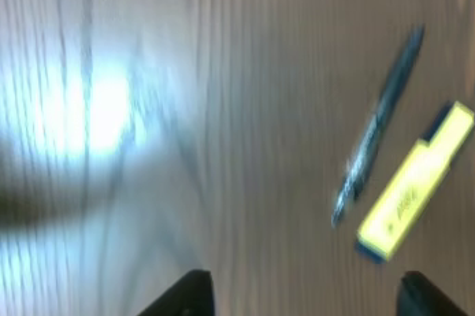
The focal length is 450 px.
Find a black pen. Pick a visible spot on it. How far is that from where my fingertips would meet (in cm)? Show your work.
Where the fingertips would meet: pixel (297, 296), depth ≈ 9.5 cm
Black pen: pixel (360, 163), depth ≈ 29.7 cm
Forward = object depth − fingertip depth = 29.7 − 9.5 = 20.2 cm
Right of the fingertips ≈ 4.0 cm
Down from the fingertips ≈ -1.7 cm
Total distance = √(forward² + right² + down²) = √(20.2² + 4.0² + (-1.7)²) = 20.7 cm
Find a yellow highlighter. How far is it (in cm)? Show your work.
Pixel: (394, 214)
Edges: (367, 253), (465, 106)
Apparent span = √((465 − 367)² + (253 − 106)²) = 177 px
Real span ≈ 11.5 cm
Depth = focal length × real span ÷ apparent span = 450 × 11.5 ÷ 177 = 29.2 cm
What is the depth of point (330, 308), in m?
0.31
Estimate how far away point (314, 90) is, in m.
0.30
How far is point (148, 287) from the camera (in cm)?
30.4
